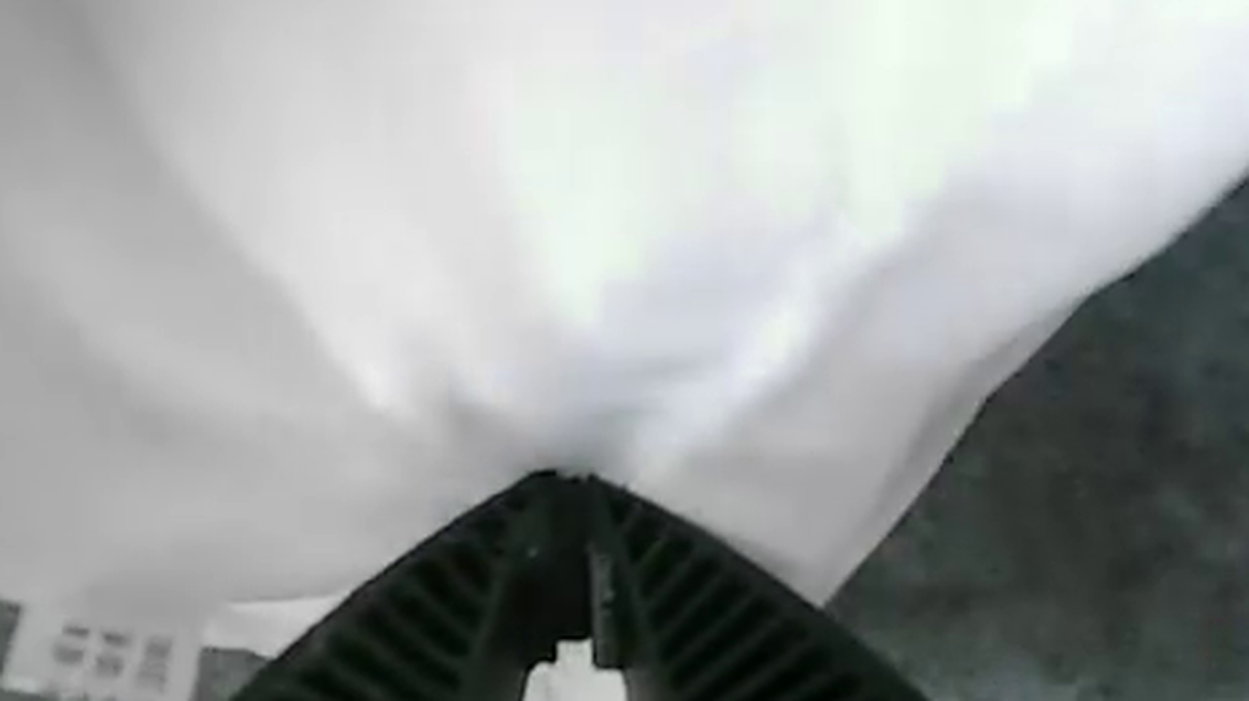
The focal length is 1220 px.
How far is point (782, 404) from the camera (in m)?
0.10
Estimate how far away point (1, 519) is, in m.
0.12
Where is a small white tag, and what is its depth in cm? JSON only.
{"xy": [138, 667], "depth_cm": 13.6}
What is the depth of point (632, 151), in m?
0.09
